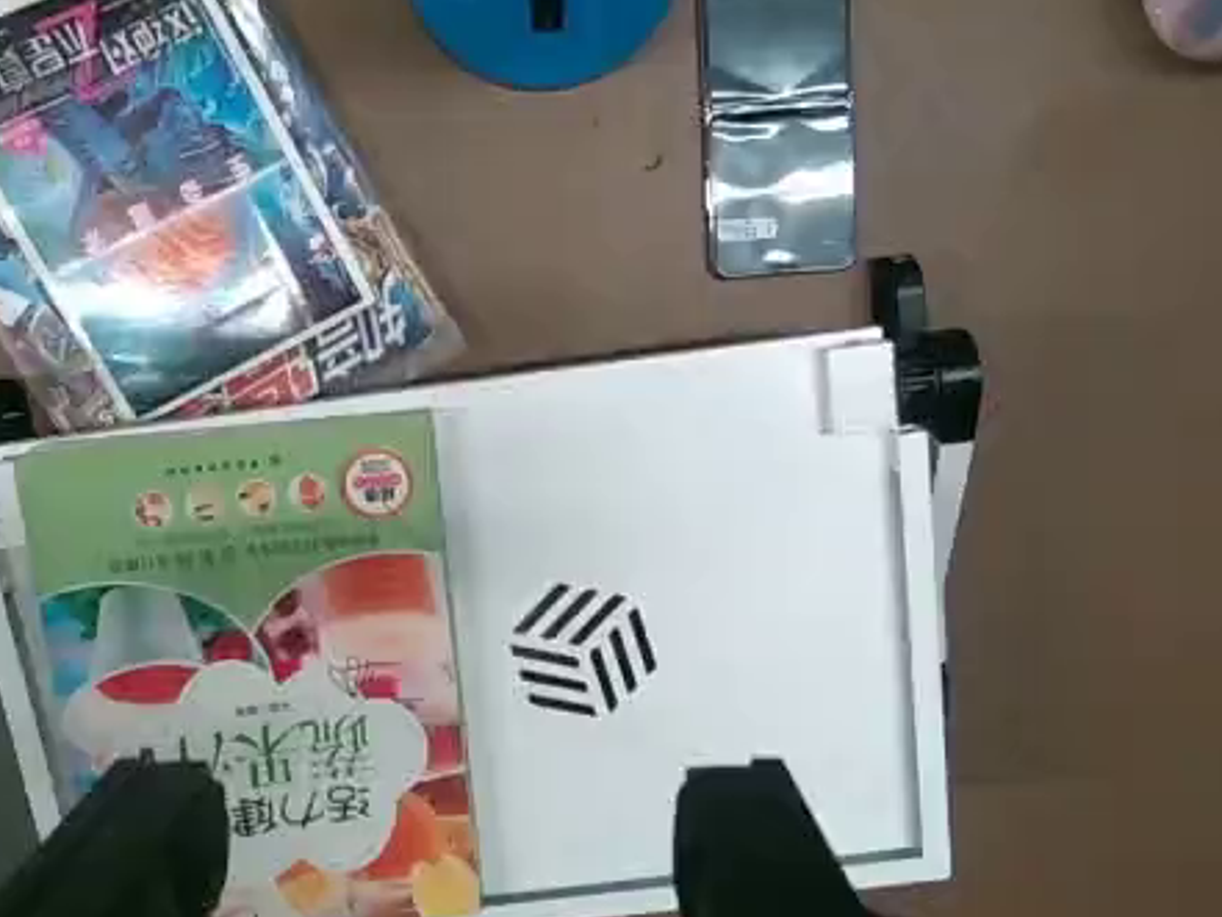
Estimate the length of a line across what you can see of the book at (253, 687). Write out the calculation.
True span ≈ 18.7 cm
Edges: (45, 709), (456, 666)
Span in pixels = sqrt((456 - 45)^2 + (709 - 666)^2) = 413 px
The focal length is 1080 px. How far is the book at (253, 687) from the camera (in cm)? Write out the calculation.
Depth = focal length * true span / span in pixels = 1080 * 18.7 / 413 = 48.9 cm
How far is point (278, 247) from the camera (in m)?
0.548
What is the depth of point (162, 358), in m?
0.543
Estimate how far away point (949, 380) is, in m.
0.436
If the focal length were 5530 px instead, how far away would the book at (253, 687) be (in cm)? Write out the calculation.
Depth = focal length * true span / span in pixels = 5530 * 18.7 / 413 = 250.4 cm
